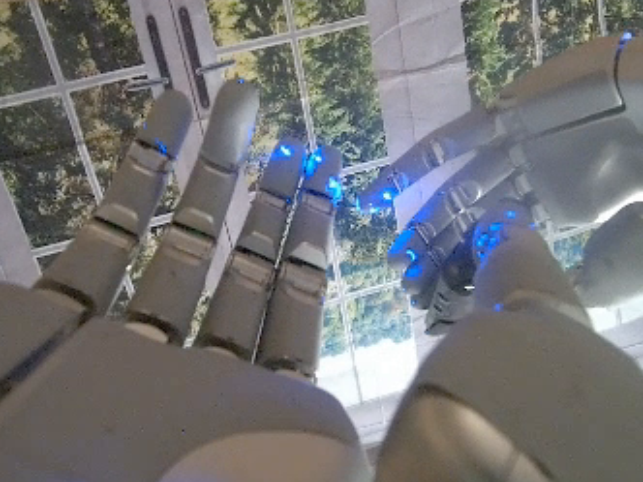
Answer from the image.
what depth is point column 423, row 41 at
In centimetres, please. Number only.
67

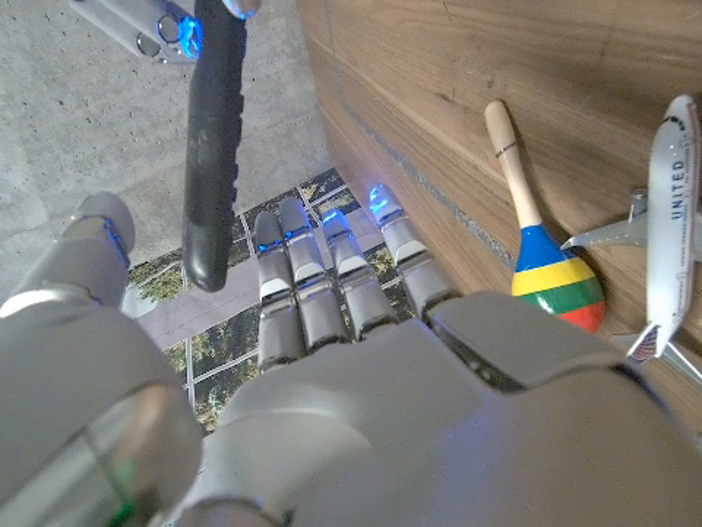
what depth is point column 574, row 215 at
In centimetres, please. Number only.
26

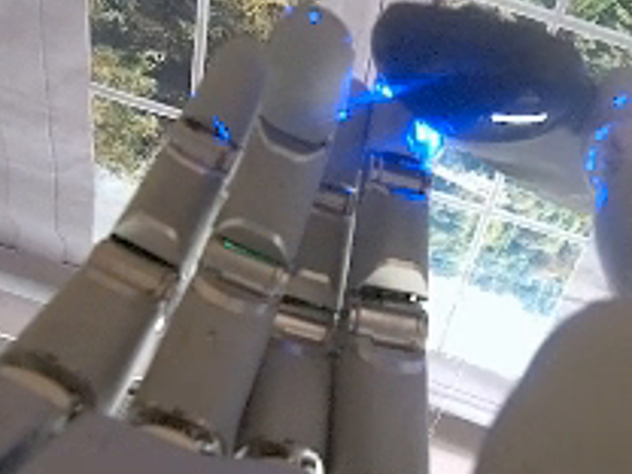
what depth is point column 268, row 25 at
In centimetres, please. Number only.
68

